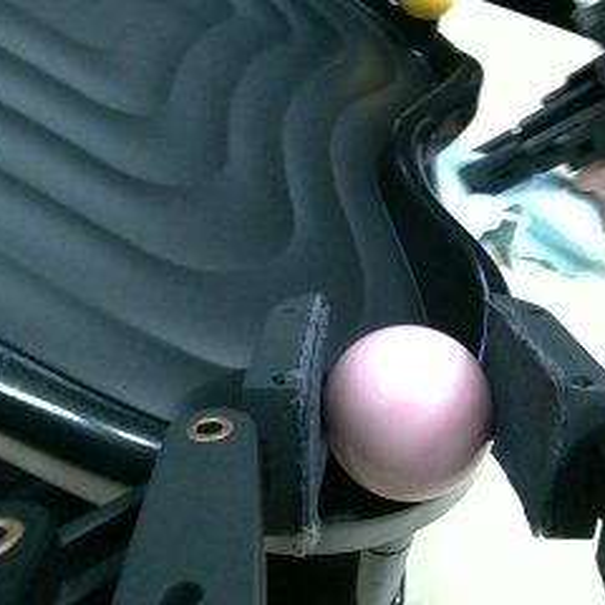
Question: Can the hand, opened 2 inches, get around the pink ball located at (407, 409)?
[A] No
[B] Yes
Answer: [B] Yes

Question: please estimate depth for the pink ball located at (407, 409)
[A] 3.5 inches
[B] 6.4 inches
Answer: [A] 3.5 inches

